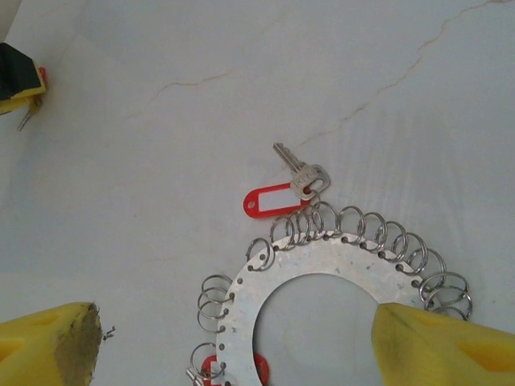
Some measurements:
- the loose key at [297, 170] horizontal side vs hand: right
- tool tip to the loose key at [297, 170] along axis: 15.7 cm
